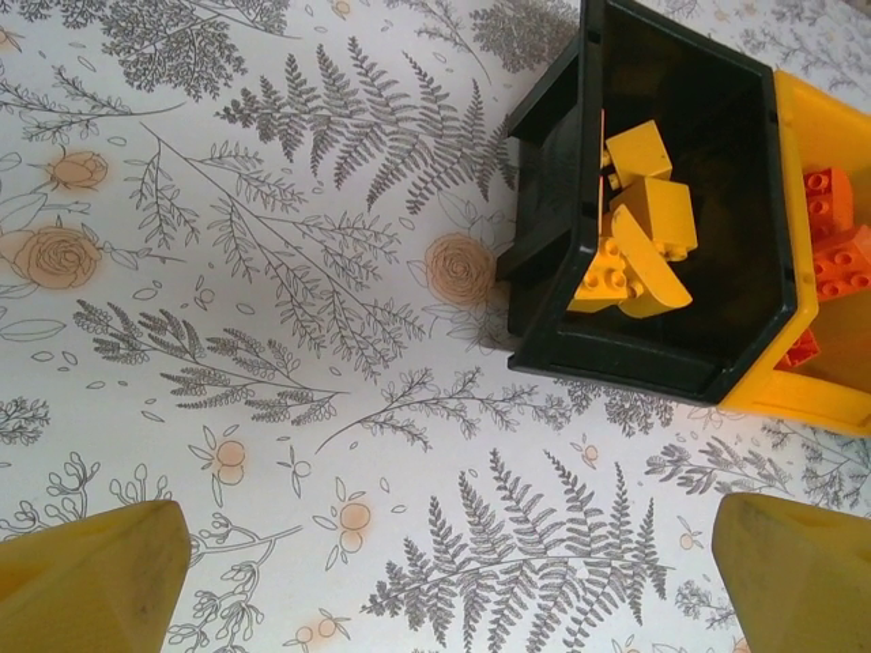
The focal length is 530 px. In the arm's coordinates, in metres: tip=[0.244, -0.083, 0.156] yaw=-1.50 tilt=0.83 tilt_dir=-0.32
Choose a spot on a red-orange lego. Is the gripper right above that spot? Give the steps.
Red-orange lego: at (841, 257)
Spot straight below the gripper: (318, 504)
Error right in the image ≈ 0.276 m
Error up in the image ≈ 0.128 m
Image right, in the arm's axes = (cos(yaw), sin(yaw)) = (cos(-1.50), sin(-1.50)) = (0.071, -0.997)
Image up, in the arm's axes = (-sin(yaw), cos(yaw)) = (0.997, 0.071)
Move = error right × image right + error up × image up = 0.276 × (0.071, -0.997) + 0.128 × (0.997, 0.071) = (0.147, -0.266) m
Target = tip + move = (0.244, -0.083) + (0.147, -0.266) = (0.391, -0.349) m
Distance to move = √(0.147² + (-0.266)²) = 0.304 m
Lined up (within 0.02 m)? 0.304 ≥ 0.02, so no
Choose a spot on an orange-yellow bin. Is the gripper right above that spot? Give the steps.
Orange-yellow bin: at (824, 393)
Spot straight below the gripper: (318, 504)
Error right in the image ≈ 0.259 m
Error up in the image ≈ 0.051 m
Image right, in the arm's axes = (cos(yaw), sin(yaw)) = (cos(-1.50), sin(-1.50)) = (0.071, -0.997)
Image up, in the arm's axes = (-sin(yaw), cos(yaw)) = (0.997, 0.071)
Move = error right × image right + error up × image up = 0.259 × (0.071, -0.997) + 0.051 × (0.997, 0.071) = (0.069, -0.255) m
Target = tip + move = (0.244, -0.083) + (0.069, -0.255) = (0.313, -0.338) m
Distance to move = √(0.069² + (-0.255)²) = 0.264 m
Lined up (within 0.02 m)? 0.264 ≥ 0.02, so no
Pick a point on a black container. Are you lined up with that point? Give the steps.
Black container: at (633, 64)
Spot straight below the gripper: (318, 504)
Error right in the image ≈ 0.141 m
Error up in the image ≈ 0.217 m
Image right, in the arm's axes = (cos(yaw), sin(yaw)) = (cos(-1.50), sin(-1.50)) = (0.071, -0.997)
Image up, in the arm's axes = (-sin(yaw), cos(yaw)) = (0.997, 0.071)
Move = error right × image right + error up × image up = 0.141 × (0.071, -0.997) + 0.217 × (0.997, 0.071) = (0.226, -0.125) m
Target = tip + move = (0.244, -0.083) + (0.226, -0.125) = (0.470, -0.208) m
Distance to move = √(0.226² + (-0.125)²) = 0.258 m
Lined up (within 0.02 m)? 0.258 ≥ 0.02, so no
